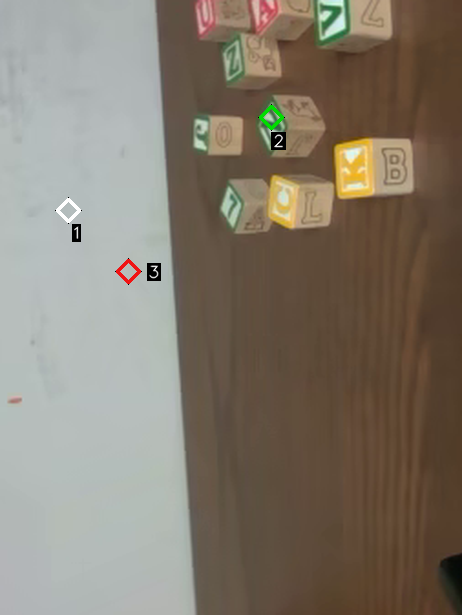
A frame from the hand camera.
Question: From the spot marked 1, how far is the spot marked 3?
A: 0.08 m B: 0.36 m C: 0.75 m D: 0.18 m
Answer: A

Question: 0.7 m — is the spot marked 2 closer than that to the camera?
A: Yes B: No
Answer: A

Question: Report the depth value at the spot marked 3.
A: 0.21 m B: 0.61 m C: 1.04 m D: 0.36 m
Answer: B

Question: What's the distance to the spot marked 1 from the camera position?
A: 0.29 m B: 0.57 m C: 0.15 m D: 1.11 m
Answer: B

